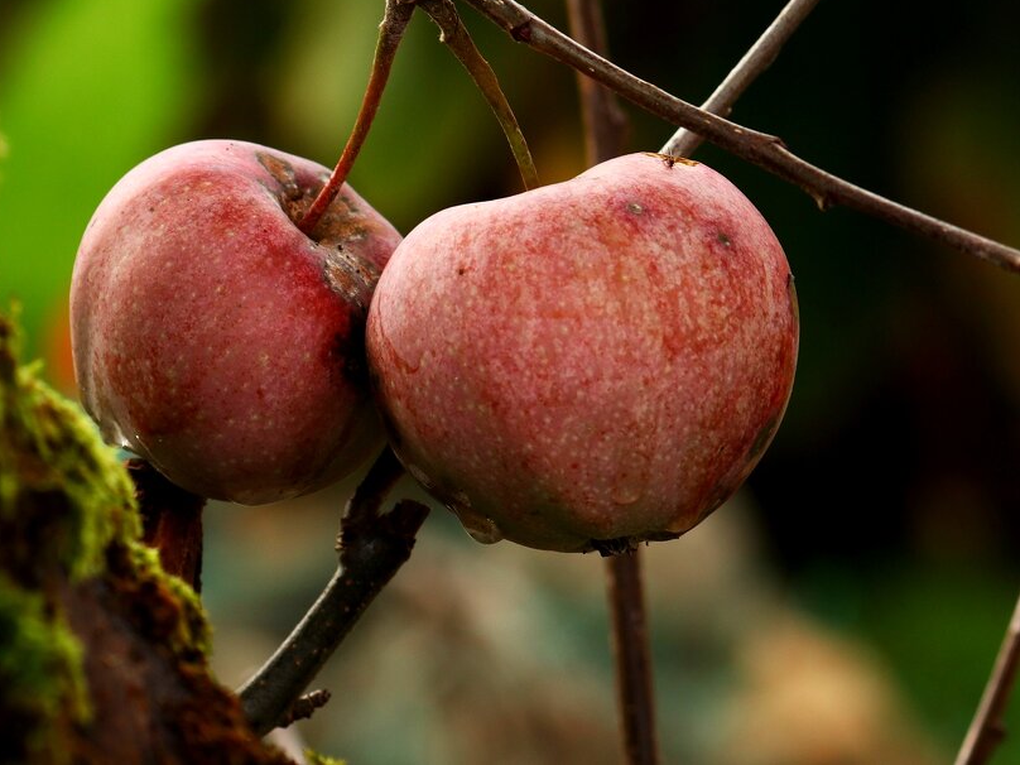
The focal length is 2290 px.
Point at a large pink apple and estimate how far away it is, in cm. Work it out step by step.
Pixel: (588, 354)
Edge pixels: (391, 421), (792, 284)
Size in the image = √((792 − 391)² + (421 − 284)²) = 424 px
Physical size ≈ 6.4 cm
Distance = focal length × physical size / size in the image = 2290 × 6.4 / 424 = 34.6 cm
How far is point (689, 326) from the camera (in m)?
0.344
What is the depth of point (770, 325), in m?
0.353
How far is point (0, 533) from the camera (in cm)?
28.8
